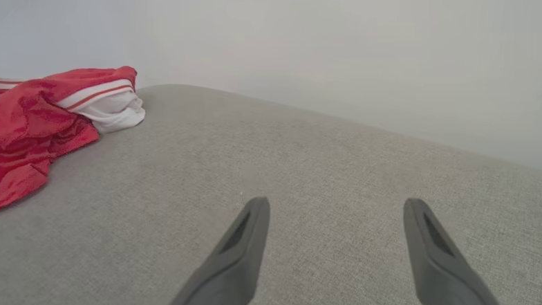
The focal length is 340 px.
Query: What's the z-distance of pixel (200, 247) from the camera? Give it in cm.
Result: 26.4
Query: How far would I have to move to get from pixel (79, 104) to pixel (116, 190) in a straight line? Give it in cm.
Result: 13.9
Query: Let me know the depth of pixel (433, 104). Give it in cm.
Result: 50.1
